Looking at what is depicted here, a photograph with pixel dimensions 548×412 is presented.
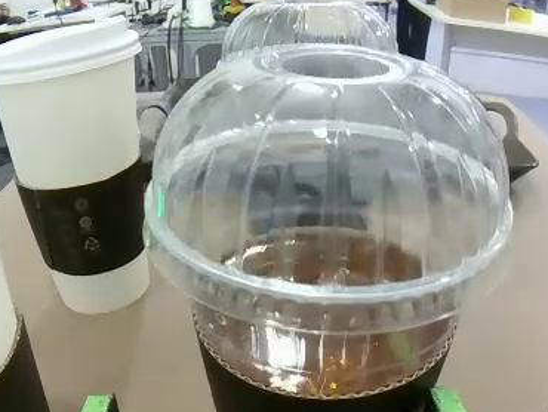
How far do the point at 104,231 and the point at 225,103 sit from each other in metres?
0.200

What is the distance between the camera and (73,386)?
0.863 ft

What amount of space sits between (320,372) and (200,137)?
56 mm

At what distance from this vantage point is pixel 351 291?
9.3 cm

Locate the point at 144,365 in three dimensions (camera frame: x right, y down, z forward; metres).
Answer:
(-0.071, 0.086, 0.278)

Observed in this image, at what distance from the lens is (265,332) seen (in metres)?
0.105

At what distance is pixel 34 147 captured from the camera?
256mm

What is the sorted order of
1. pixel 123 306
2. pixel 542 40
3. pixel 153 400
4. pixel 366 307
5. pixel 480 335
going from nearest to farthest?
pixel 366 307 < pixel 153 400 < pixel 480 335 < pixel 123 306 < pixel 542 40

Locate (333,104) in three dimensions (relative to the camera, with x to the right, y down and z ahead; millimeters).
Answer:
(11, -20, 102)

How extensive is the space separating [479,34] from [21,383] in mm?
1669

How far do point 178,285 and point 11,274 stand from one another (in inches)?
11.92

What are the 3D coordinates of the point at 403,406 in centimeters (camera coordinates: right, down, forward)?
(3.2, 4.9, 12.4)

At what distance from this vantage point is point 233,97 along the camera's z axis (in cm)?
11.1

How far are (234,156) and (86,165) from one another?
184 millimetres

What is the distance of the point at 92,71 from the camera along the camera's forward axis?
0.246m

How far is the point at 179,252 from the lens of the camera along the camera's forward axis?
107mm

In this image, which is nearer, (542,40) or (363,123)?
(363,123)

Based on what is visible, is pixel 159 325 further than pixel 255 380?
Yes

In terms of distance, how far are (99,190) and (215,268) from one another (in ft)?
0.638

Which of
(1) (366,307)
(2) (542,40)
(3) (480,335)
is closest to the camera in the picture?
(1) (366,307)

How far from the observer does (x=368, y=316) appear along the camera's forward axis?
0.094 metres

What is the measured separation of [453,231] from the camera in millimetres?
100
